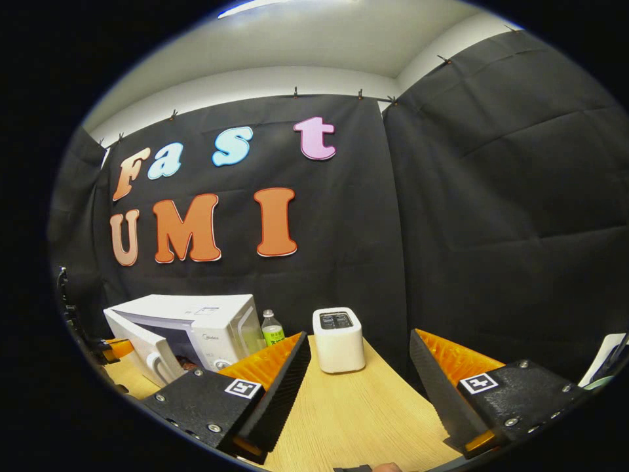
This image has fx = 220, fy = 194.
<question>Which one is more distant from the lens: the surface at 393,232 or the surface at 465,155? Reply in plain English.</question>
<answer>The surface at 393,232 is further away.</answer>
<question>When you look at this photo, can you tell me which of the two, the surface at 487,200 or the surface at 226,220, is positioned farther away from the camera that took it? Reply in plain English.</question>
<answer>The surface at 226,220 is further.</answer>
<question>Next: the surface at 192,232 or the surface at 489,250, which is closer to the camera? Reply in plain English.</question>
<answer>Going with the surface at 489,250.</answer>
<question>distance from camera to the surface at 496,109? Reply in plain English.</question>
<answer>That's 39.5 cm.</answer>
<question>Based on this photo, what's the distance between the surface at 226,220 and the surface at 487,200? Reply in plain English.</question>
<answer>It's about 101.7 cm.</answer>
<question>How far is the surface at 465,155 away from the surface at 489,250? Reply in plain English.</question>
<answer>It's about 42.6 cm.</answer>
